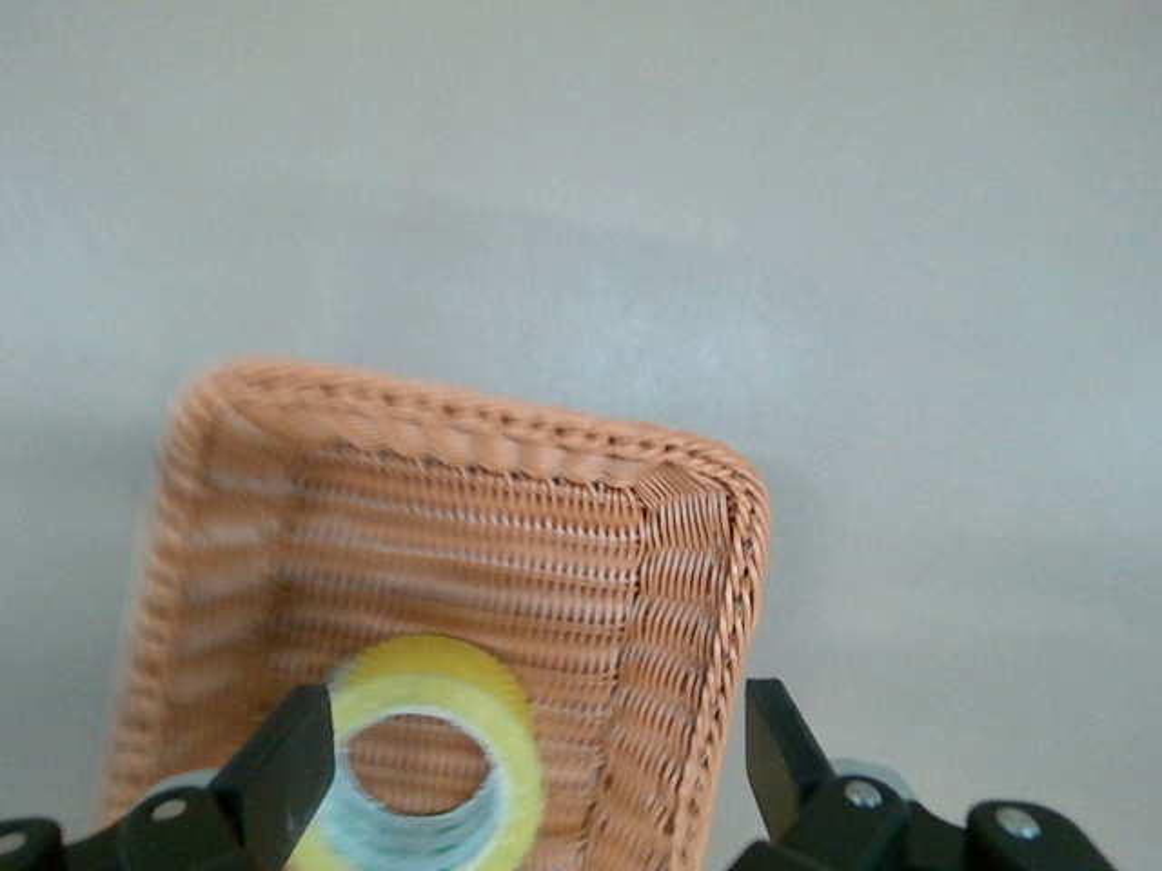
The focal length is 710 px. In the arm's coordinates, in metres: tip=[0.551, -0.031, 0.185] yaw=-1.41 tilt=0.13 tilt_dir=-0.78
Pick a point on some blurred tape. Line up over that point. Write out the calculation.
Blurred tape: at (465, 683)
Spot straight below the gripper: (520, 550)
Gap right in the image: about -0.025 m
Gap up in the image: about -0.052 m
Image right, in the arm's axes = (cos(yaw), sin(yaw)) = (cos(-1.41), sin(-1.41)) = (0.160, -0.987)
Image up, in the arm's axes = (-sin(yaw), cos(yaw)) = (0.987, 0.160)
Move = gap right * image right + gap up * image up = -0.025 * (0.160, -0.987) + (-0.052) * (0.987, 0.160) = (-0.055, 0.016) m
Goal = tip + move = (0.551, -0.031) + (-0.055, 0.016) = (0.496, -0.015) m
Length of the move = sqrt((-0.055)^2 + 0.016^2) = 0.057 m
Lined up before moving (within 0.02 m)? 0.057 >= 0.02, so no
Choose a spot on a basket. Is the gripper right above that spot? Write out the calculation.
Basket: at (727, 543)
Spot straight below the gripper: (520, 550)
Gap right in the image: about 0.088 m
Gap up in the image: about 0.009 m
Image right, in the arm's axes = (cos(yaw), sin(yaw)) = (cos(-1.41), sin(-1.41)) = (0.160, -0.987)
Image up, in the arm's axes = (-sin(yaw), cos(yaw)) = (0.987, 0.160)
Move = gap right * image right + gap up * image up = 0.088 * (0.160, -0.987) + 0.009 * (0.987, 0.160) = (0.023, -0.085) m
Goal = tip + move = (0.551, -0.031) + (0.023, -0.085) = (0.574, -0.116) m
Length of the move = sqrt(0.023^2 + (-0.085)^2) = 0.088 m
Lined up (within 0.02 m)? 0.088 >= 0.02, so no
